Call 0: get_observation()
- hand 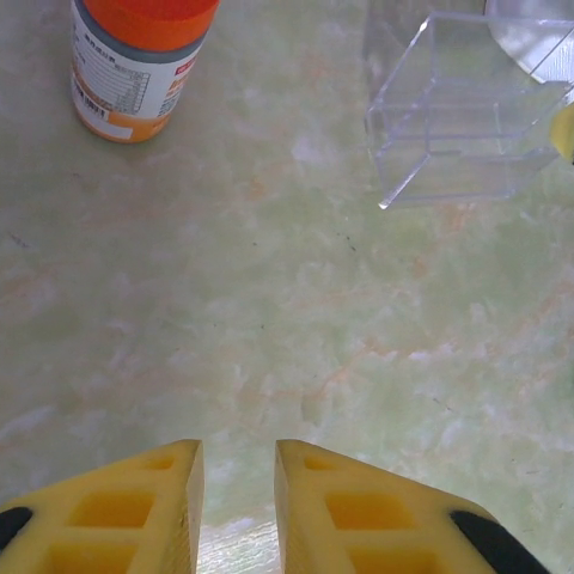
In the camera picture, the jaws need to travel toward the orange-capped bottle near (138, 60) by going up.
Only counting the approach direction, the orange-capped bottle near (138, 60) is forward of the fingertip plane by 12.5 cm.
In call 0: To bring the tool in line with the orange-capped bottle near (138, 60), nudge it left.
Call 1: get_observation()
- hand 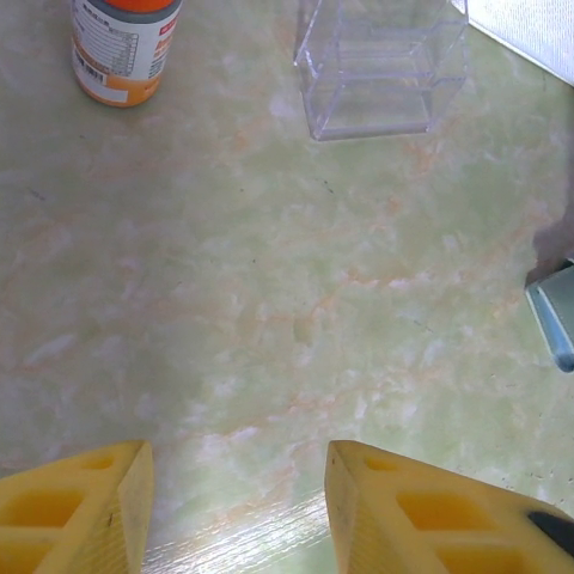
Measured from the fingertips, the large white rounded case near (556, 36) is 44.7 cm away.
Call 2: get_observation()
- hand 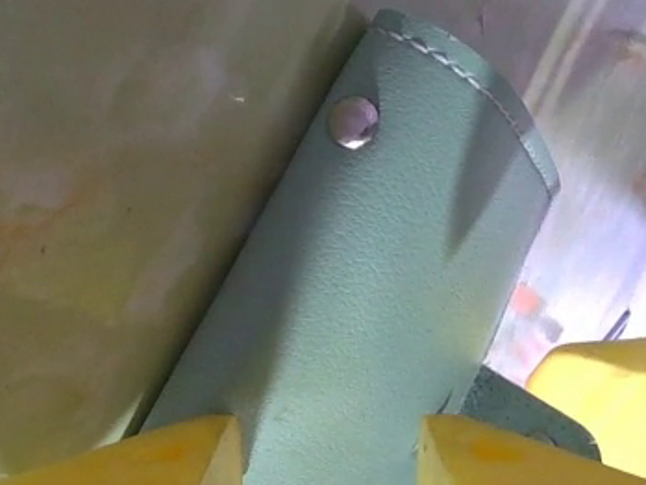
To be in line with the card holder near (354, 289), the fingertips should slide 0.4 cm to the right.
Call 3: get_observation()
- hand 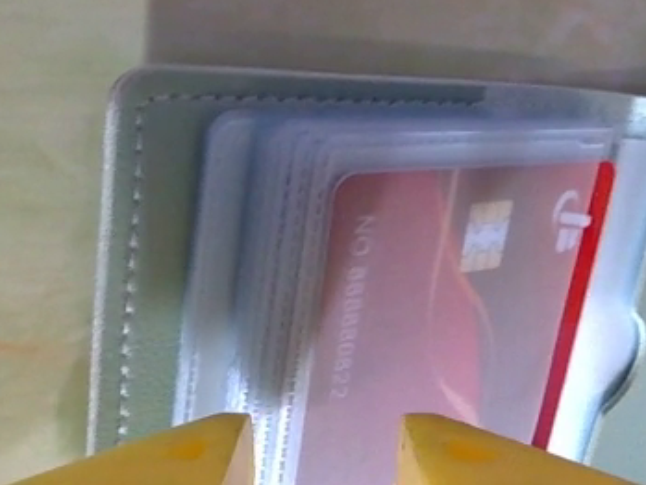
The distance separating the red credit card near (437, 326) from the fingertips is 2.2 cm.
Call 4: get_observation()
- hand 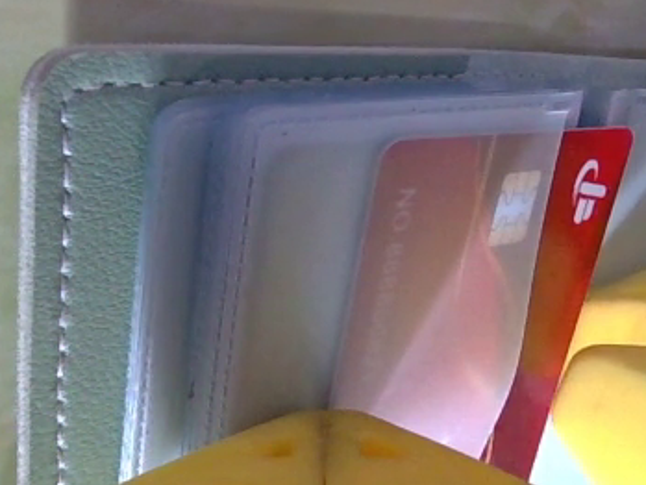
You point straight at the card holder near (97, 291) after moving 2.4 cm to the left and 2.5 cm up.
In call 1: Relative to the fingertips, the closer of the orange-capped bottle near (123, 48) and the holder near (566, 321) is the orange-capped bottle.
